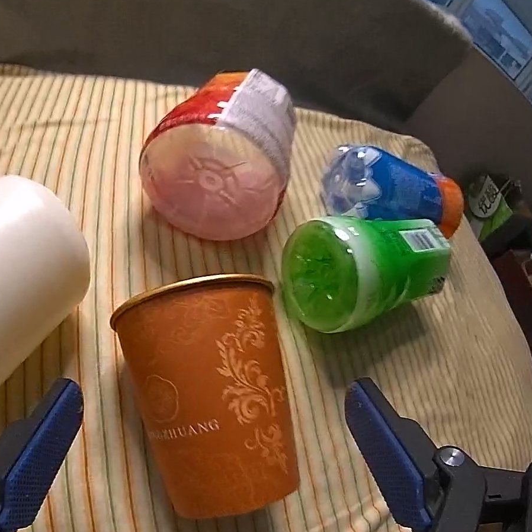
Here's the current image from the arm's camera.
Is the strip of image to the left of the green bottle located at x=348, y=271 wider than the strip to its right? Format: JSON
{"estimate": "yes"}
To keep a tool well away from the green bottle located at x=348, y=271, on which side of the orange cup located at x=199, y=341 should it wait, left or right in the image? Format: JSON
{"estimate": "left"}
